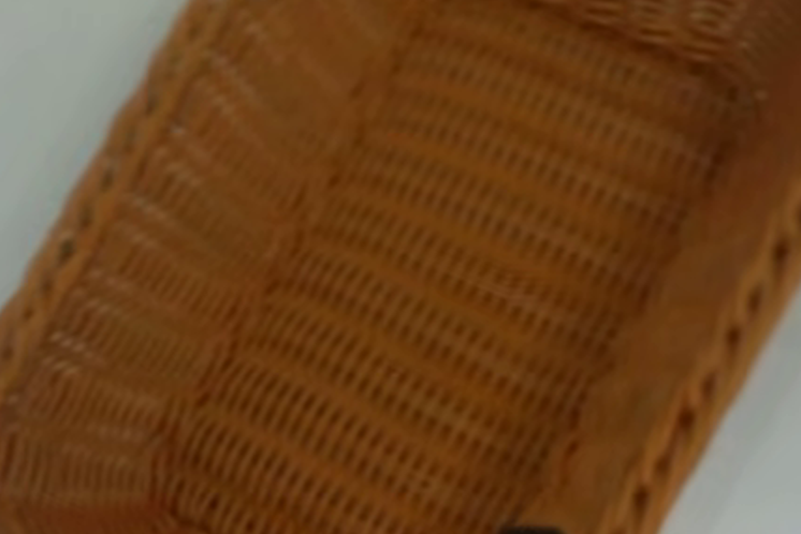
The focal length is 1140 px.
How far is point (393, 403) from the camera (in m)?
0.397
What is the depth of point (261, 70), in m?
0.387
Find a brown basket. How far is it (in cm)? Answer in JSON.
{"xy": [431, 250], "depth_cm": 40.8}
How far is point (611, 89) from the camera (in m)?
0.409
